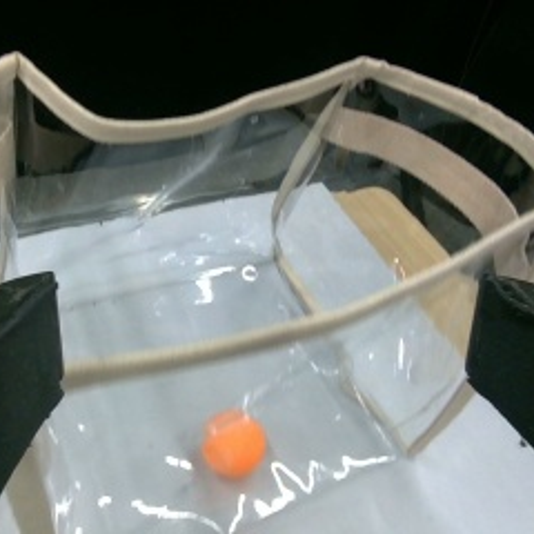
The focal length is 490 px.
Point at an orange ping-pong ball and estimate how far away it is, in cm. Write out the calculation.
Position in the image: (236, 439)
Opposite edges: (234, 410), (234, 477)
Size in the image = 477 - 410 = 67 px
Actual size ≈ 4.3 cm
Depth = focal length * actual size / size in the image = 490 * 4.3 / 67 = 31.4 cm
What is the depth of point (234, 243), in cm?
45.6
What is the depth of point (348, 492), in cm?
31.7
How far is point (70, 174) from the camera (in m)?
0.259
